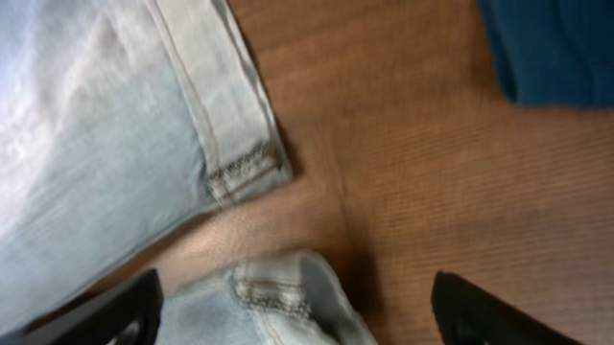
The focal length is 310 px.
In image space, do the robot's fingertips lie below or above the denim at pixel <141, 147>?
below
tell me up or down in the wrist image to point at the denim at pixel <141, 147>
up
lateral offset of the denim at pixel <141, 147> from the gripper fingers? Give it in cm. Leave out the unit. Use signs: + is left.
+8.7
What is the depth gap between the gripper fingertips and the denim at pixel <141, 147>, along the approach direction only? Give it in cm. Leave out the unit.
8.4
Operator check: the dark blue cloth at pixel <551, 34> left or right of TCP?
right
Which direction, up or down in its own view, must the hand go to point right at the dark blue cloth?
up
